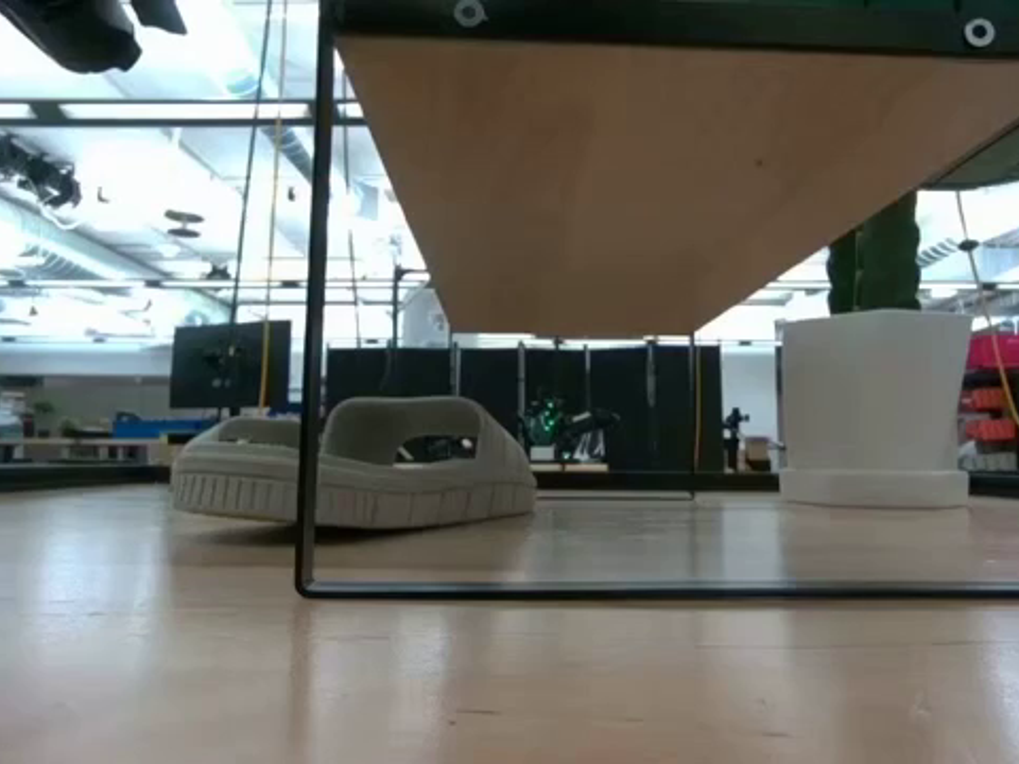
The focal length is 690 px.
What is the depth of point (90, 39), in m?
0.424
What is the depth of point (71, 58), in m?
0.435
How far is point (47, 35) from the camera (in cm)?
41.2
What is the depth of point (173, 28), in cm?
44.3
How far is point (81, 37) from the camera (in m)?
0.418
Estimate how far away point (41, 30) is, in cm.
40.8
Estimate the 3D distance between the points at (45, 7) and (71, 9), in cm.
1.2
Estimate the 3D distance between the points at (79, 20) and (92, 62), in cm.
4.1
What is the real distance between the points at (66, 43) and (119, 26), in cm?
3.4
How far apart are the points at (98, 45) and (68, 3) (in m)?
0.031
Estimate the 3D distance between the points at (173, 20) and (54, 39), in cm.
6.8
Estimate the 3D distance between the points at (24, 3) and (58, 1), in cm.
1.7
